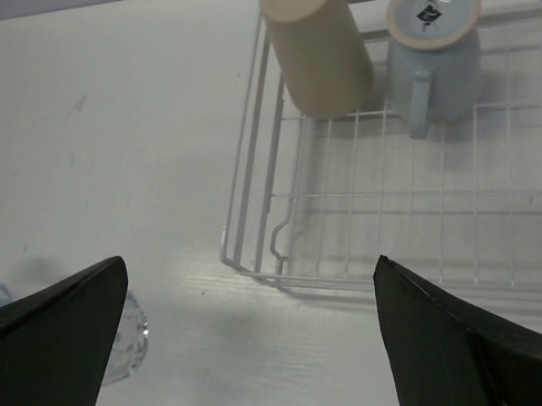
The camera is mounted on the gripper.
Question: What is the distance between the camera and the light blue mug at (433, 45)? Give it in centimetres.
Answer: around 32.0 cm

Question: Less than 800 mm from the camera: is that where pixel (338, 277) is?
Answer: yes

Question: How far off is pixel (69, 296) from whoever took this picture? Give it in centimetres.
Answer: around 10.9 cm

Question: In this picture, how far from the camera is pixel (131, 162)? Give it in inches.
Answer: around 22.1 in

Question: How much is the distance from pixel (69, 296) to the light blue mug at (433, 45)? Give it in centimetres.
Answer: around 30.4 cm

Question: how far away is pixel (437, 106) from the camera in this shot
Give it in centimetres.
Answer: around 37.8 cm

